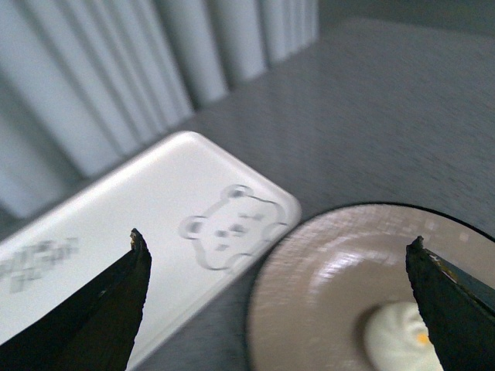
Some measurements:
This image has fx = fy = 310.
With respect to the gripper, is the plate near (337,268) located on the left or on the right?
Right.
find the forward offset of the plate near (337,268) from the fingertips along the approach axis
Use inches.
5.1 in.
